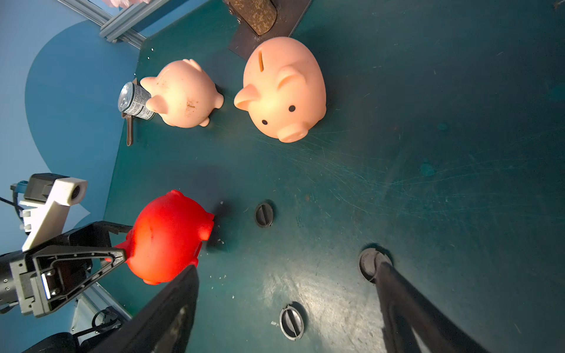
Operator: Planning a pinch grasp: is the red piggy bank narrower than the 6 cm finger gap?
Robot: no
Operator: Which lies at a shorter distance from the camera: the red piggy bank or the pink pig located at (281,96)?
Robot: the pink pig
